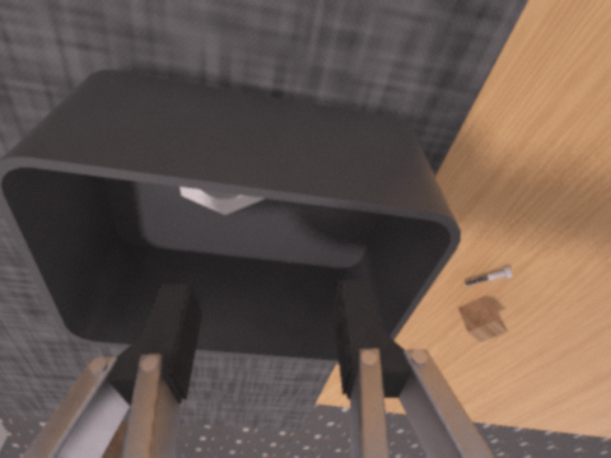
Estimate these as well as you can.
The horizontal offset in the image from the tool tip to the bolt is 0.142 metres to the right.
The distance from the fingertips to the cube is 0.189 metres.
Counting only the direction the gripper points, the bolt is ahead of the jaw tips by 0.067 metres.
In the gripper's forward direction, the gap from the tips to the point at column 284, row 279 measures 0.057 metres.
